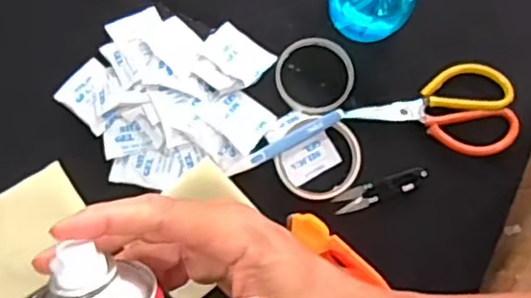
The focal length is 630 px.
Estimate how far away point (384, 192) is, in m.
0.64
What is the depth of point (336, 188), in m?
0.64
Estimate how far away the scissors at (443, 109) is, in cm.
66.0
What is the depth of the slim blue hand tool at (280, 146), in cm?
64.3
